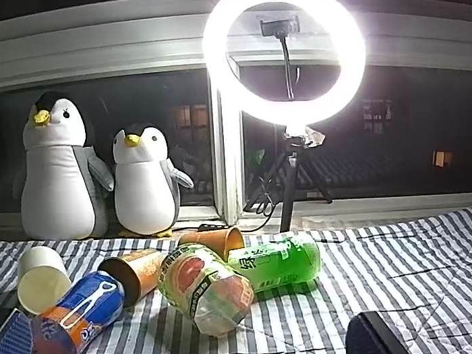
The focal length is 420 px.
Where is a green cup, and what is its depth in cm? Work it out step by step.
Position in the image: (280, 264)
Edges: (271, 241), (280, 285)
Size in the image = sqrt((280 - 271)^2 + (285 - 241)^2) = 45 px
Physical size: about 6.0 cm
Distance = focal length * physical size / size in the image = 420 * 6.0 / 45 = 56.0 cm
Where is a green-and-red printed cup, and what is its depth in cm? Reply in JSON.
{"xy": [205, 286], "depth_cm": 44.3}
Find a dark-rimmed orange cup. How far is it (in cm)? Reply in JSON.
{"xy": [135, 267], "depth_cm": 52.0}
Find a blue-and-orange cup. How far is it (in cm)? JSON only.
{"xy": [77, 317], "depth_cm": 42.7}
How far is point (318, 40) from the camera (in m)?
0.698
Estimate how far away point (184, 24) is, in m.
0.725
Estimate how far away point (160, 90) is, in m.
0.823
